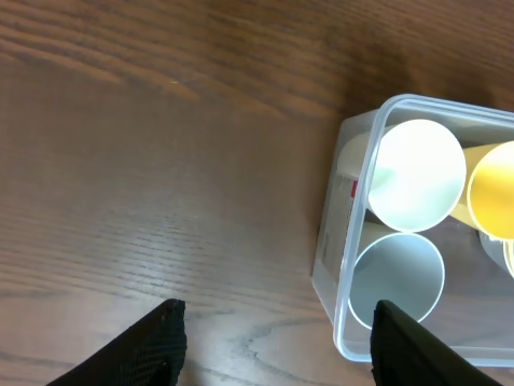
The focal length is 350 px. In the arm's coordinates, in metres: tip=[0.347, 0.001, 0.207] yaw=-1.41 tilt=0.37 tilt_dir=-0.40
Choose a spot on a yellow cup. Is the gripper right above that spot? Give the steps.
Yellow cup: pixel (505, 206)
Going straight down, the gripper lands at: (222, 197)
Gap right in the image ~ 0.222 m
Gap up in the image ~ -0.002 m
Image right, in the arm's axes = (cos(yaw), sin(yaw)) = (cos(-1.41), sin(-1.41)) = (0.160, -0.987)
Image up, in the arm's axes = (-sin(yaw), cos(yaw)) = (0.987, 0.160)
Move = gap right * image right + gap up * image up = 0.222 * (0.160, -0.987) + (-0.002) * (0.987, 0.160) = (0.034, -0.219) m
New position = tip + move = (0.347, 0.001) + (0.034, -0.219) = (0.381, -0.218) m
Length of the move = sqrt(0.034**2 + (-0.219)**2) = 0.222 m
Lined up (within 0.02 m)? 0.222 >= 0.02, so no
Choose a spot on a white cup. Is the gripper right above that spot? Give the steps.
White cup: pixel (398, 275)
Going straight down, the gripper lands at: (222, 197)
Gap right in the image ~ 0.143 m
Gap up in the image ~ -0.062 m
Image right, in the arm's axes = (cos(yaw), sin(yaw)) = (cos(-1.41), sin(-1.41)) = (0.160, -0.987)
Image up, in the arm's axes = (-sin(yaw), cos(yaw)) = (0.987, 0.160)
Move = gap right * image right + gap up * image up = 0.143 * (0.160, -0.987) + (-0.062) * (0.987, 0.160) = (-0.038, -0.151) m
New position = tip + move = (0.347, 0.001) + (-0.038, -0.151) = (0.309, -0.150) m
Length of the move = sqrt((-0.038)**2 + (-0.151)**2) = 0.156 m
Lined up (within 0.02 m)? 0.156 >= 0.02, so no
